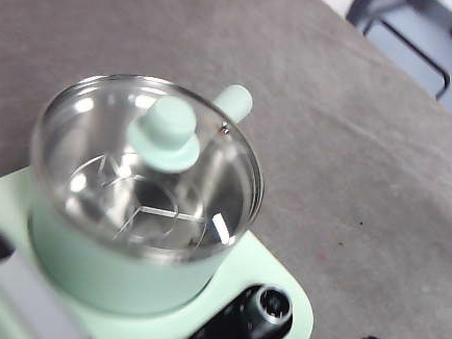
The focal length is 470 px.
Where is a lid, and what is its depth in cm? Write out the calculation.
Location: (141, 161)
Edges: (31, 156), (260, 178)
Size in pixels = sqrt((260 - 31)**2 + (178 - 156)**2) = 230 px
True size ~ 15.8 cm
Depth = focal length * true size / size in pixels = 470 * 15.8 / 230 = 32.3 cm
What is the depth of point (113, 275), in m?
0.303
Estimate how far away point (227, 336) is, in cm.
36.9
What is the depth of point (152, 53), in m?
0.620
